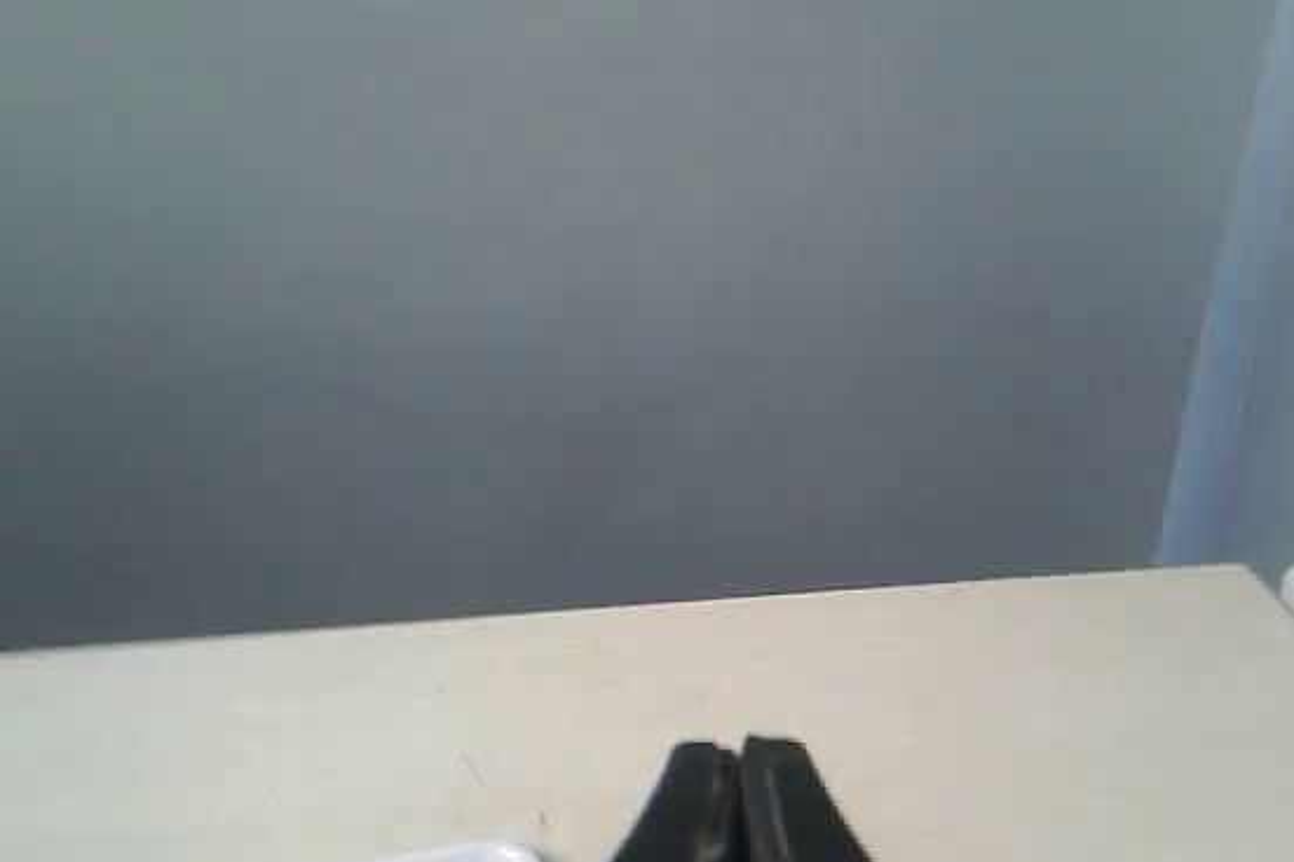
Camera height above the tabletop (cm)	40.3
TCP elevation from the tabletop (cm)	31.6
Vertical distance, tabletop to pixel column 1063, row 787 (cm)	0.0
